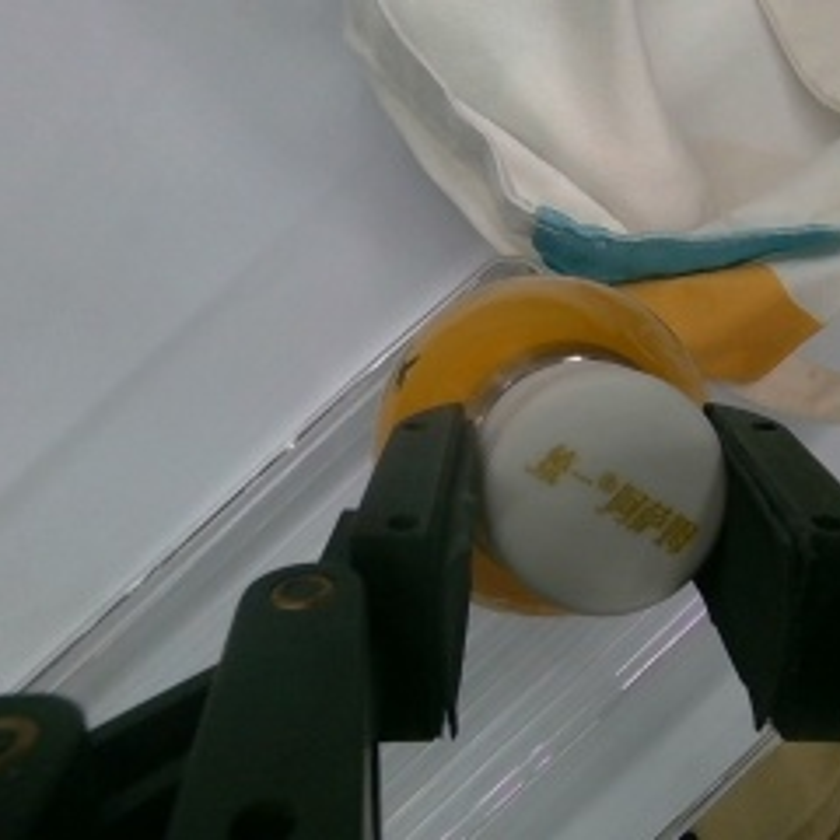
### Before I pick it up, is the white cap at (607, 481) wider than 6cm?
nope

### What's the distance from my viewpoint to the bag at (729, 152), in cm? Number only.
27.6

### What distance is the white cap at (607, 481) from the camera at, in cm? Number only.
9.2

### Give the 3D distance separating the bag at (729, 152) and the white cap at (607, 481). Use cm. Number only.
22.3

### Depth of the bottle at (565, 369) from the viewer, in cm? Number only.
9.3

